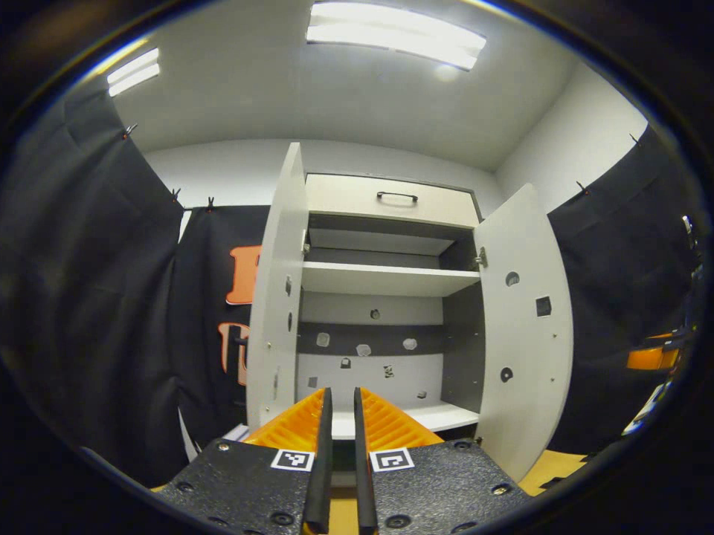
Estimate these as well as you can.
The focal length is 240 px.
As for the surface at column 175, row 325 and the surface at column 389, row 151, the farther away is the surface at column 389, row 151.
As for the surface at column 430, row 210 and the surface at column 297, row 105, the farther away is the surface at column 297, row 105.
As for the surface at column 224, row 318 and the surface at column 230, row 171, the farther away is the surface at column 230, row 171.
